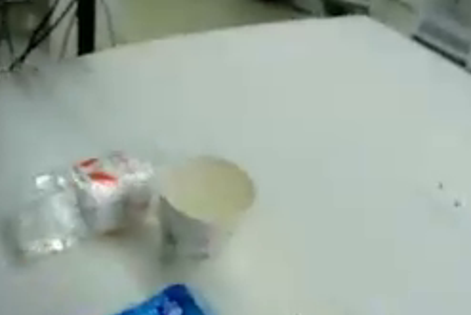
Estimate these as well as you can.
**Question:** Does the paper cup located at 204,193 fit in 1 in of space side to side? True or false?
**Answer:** False.

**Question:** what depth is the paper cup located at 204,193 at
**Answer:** 282 mm.

